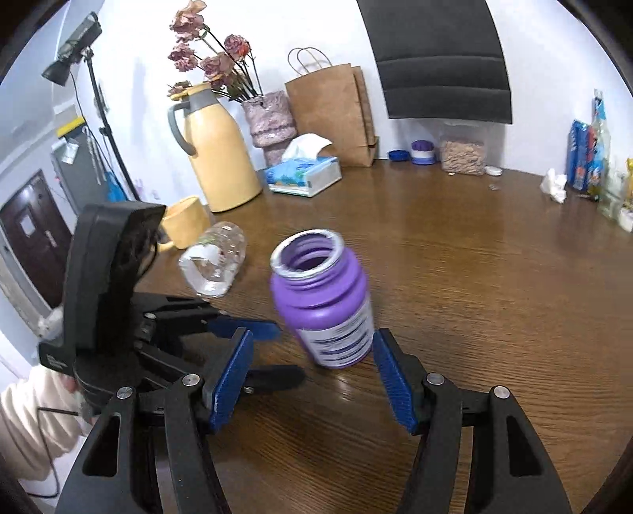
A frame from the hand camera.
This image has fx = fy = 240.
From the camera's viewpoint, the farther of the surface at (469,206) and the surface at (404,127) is the surface at (404,127).
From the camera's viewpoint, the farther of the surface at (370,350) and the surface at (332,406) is the surface at (370,350).
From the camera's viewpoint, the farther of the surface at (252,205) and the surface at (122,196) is the surface at (122,196).
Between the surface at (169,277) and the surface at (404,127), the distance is 23.7 inches.
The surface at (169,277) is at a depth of 14.5 inches.
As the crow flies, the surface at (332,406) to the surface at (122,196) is 96.5 inches.
